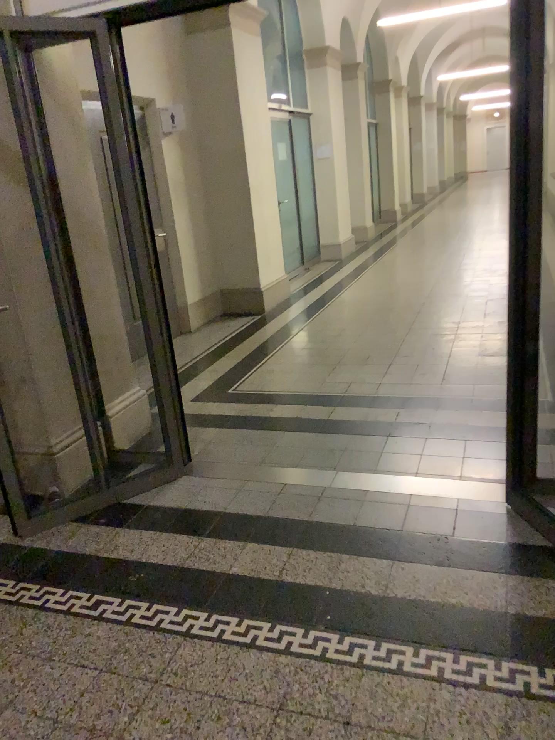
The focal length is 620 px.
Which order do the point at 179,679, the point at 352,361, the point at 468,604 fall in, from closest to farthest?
the point at 179,679, the point at 468,604, the point at 352,361

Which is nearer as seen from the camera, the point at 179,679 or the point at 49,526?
the point at 179,679

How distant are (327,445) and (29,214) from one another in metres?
1.88

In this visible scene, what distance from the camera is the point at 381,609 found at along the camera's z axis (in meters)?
2.08

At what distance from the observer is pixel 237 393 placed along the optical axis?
4.24 meters

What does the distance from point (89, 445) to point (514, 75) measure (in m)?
2.53

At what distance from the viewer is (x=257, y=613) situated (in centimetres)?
212

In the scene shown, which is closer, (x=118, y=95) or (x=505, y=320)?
(x=505, y=320)

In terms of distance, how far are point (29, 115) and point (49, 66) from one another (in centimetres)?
51

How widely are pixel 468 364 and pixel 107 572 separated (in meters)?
2.77

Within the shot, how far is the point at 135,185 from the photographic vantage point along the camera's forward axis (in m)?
2.77

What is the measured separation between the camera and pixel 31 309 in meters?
2.92

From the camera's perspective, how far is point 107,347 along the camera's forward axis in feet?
11.5

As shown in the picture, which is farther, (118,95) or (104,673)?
(118,95)

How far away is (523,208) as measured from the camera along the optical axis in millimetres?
2266

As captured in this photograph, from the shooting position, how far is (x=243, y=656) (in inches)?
76.8

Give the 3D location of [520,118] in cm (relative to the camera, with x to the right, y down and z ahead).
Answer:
(86, -86, 217)

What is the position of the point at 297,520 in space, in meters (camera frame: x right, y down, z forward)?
(0.09, 0.68, 2.66)

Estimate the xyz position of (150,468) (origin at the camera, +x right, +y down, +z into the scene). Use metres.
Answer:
(-0.66, 0.56, 3.23)

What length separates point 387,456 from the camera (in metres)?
3.13

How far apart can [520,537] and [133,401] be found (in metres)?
2.23

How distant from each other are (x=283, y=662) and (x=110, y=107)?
2.27 metres

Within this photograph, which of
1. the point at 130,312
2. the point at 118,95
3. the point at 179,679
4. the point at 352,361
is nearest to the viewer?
the point at 179,679
